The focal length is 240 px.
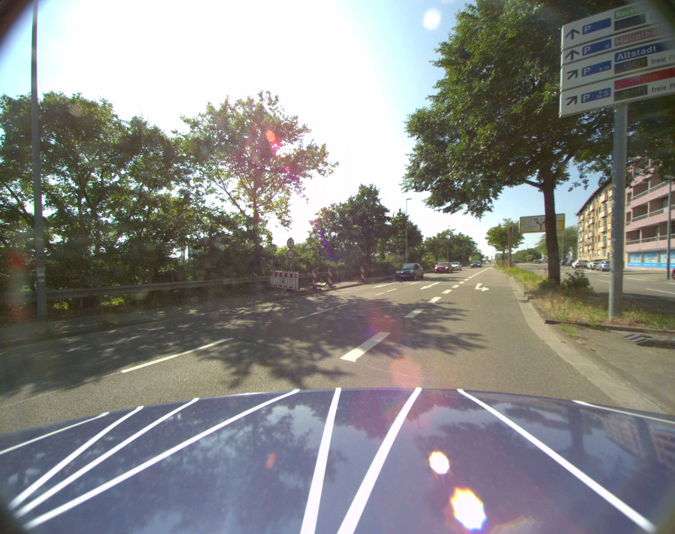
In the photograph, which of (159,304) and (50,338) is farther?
(159,304)

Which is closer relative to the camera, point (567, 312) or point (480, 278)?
point (567, 312)

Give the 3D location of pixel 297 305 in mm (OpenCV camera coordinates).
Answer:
(-1825, 1558, 10328)

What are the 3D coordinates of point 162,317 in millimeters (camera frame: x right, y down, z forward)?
(-5852, 1598, 7864)

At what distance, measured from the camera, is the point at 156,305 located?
29.5ft

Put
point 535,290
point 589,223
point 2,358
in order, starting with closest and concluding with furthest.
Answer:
point 2,358
point 535,290
point 589,223

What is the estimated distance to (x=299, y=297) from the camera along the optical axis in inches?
484

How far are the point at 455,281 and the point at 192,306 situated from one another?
18225 millimetres

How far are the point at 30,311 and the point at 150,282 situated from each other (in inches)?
151

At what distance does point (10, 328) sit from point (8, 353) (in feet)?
6.80

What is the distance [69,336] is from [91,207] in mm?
6487

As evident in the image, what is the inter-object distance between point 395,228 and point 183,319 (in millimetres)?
23003

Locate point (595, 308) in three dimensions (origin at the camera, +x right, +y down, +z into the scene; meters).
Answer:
(7.88, 1.18, 7.28)

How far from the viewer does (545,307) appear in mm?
7499

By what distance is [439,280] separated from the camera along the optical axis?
2062 cm

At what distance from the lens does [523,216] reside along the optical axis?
3185 cm

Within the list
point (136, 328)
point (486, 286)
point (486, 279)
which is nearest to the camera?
point (136, 328)

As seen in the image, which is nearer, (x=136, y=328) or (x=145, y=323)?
(x=136, y=328)

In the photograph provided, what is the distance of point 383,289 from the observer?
15.2 metres

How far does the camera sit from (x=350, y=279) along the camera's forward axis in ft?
67.3

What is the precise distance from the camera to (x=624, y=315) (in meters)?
6.22

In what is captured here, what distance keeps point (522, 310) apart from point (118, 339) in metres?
11.8

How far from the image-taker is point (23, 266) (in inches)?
330
